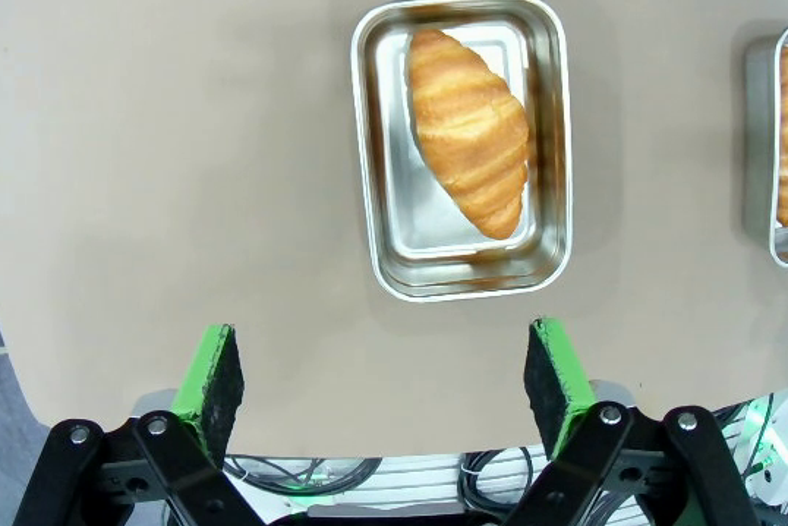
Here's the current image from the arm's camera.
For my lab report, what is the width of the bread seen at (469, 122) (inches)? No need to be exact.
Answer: 3 inches
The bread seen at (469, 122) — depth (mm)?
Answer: 313 millimetres
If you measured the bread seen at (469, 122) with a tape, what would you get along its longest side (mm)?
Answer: 126 millimetres
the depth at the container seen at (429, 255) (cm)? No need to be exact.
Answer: 38 centimetres
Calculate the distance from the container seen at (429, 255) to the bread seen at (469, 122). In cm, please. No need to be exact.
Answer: 11 centimetres
